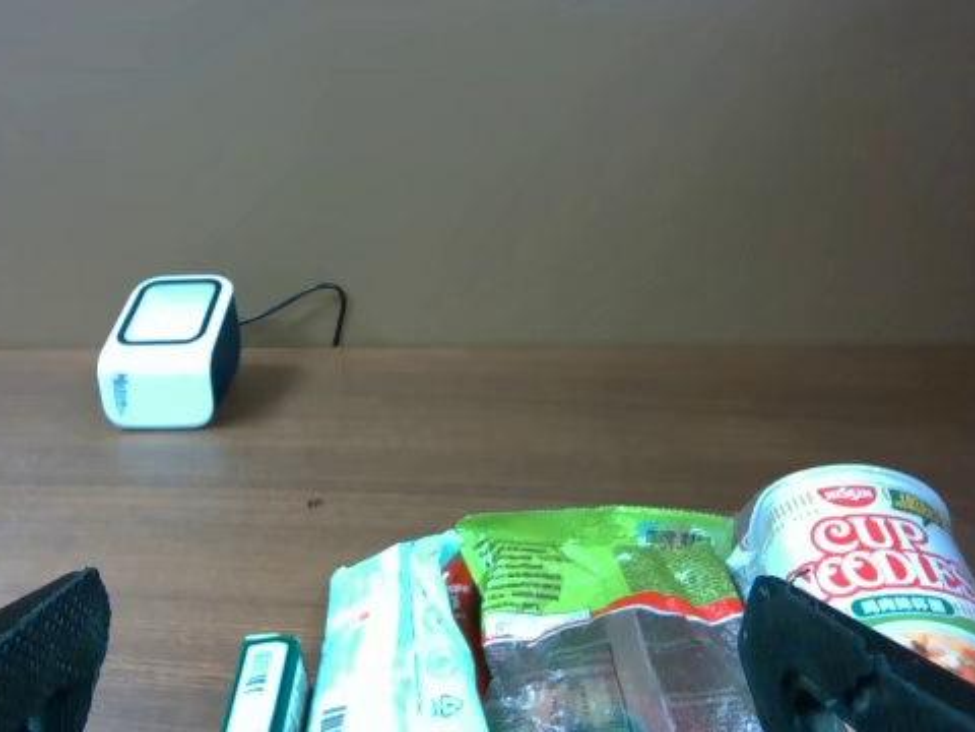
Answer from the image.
the small green box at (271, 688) left-right relation to gripper: Left
the white barcode scanner offset left or right of the gripper: Left by 19.2 cm
the green snack bag at (608, 592) separation from fingertips: 22.4 cm
vertical error from the tool axis to the small green box, wrist view: Down by 14.9 cm
